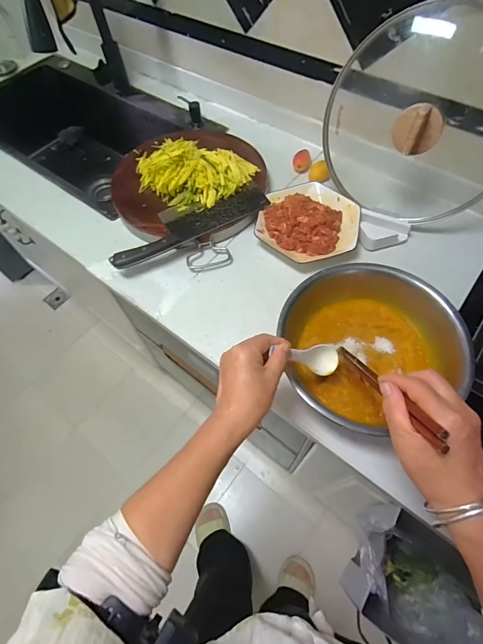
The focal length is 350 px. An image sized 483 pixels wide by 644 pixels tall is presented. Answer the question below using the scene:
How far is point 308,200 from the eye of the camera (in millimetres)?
686

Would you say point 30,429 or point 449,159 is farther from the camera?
point 30,429

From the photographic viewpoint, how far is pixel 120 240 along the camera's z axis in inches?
28.17

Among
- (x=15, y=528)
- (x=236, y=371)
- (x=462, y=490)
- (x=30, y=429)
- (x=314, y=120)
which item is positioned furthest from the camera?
(x=30, y=429)

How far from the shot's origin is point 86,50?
1081mm

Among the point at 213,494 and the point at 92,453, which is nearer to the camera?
the point at 213,494

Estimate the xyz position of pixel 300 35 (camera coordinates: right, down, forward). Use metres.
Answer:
(0.118, -0.570, 0.692)

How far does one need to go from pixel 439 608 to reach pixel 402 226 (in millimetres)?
637

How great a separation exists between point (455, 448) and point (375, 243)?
1.492ft

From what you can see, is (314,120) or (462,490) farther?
(314,120)

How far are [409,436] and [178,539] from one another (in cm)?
22.0

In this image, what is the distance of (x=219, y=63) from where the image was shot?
853 millimetres

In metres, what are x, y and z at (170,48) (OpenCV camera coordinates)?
(-0.185, -0.712, 0.907)

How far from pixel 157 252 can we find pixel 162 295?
8.0 centimetres

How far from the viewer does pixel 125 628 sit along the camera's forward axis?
0.844ft

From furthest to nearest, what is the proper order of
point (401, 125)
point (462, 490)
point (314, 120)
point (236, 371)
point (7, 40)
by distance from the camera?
point (7, 40), point (314, 120), point (401, 125), point (236, 371), point (462, 490)

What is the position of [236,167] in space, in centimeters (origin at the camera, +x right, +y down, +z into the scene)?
(-1.0, -30.8, 69.5)

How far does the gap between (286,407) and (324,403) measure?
65 mm

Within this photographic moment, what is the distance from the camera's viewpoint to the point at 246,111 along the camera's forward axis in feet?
2.986

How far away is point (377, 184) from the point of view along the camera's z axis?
77.4cm

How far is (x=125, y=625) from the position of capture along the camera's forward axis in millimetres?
258

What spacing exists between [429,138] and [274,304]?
1.194 feet

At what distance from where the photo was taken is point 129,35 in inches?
36.23
